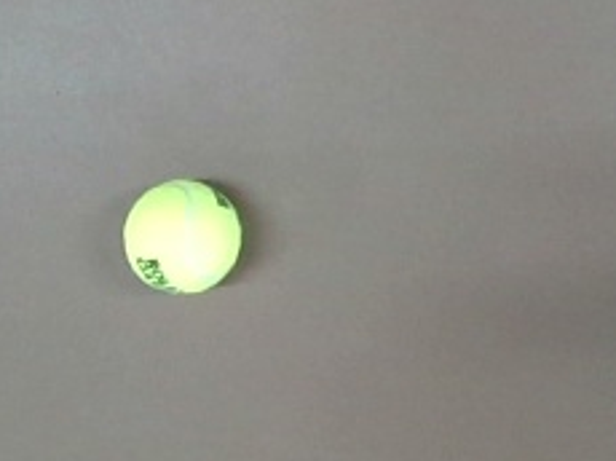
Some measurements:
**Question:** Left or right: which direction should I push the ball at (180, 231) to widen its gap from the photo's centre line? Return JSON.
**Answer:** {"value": "left"}

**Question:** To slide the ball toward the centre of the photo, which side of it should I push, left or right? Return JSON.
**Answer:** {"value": "left"}

